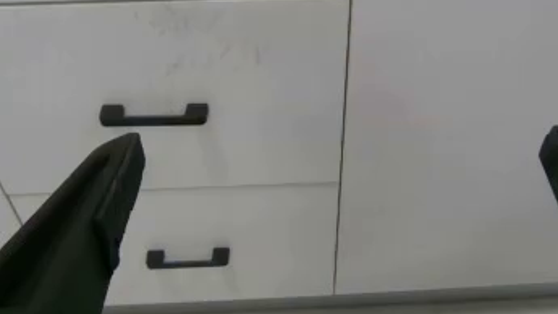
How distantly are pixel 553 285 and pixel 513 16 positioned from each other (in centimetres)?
48.3

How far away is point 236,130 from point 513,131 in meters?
0.29

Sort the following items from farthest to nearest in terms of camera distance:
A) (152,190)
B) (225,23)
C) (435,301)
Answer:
(435,301) > (152,190) > (225,23)

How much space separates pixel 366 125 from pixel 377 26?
10.5 centimetres

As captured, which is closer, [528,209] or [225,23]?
[225,23]

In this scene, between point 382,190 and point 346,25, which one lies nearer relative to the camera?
point 346,25

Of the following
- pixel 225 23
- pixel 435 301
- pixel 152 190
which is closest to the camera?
pixel 225 23

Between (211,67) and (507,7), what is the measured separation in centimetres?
26.9

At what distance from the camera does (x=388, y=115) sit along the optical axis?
528 mm

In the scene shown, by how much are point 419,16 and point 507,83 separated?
119 mm

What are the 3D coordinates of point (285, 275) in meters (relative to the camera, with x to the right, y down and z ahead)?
(0.009, 0.152, 0.675)

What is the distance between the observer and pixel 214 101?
1.690 ft

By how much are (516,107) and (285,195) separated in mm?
259

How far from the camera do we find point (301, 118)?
1.731 feet

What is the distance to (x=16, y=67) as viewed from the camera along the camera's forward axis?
1.622 feet

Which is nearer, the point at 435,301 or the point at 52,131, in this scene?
the point at 52,131

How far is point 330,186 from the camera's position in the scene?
583mm

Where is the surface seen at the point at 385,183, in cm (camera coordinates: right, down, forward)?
(11.9, 3.0, 58.3)

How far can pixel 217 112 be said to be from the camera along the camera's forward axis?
52.3 cm

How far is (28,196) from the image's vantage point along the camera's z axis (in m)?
0.59

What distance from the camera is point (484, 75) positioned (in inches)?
19.76

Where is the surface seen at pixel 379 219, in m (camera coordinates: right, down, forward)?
(0.118, 0.073, 0.617)

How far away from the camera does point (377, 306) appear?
790 mm
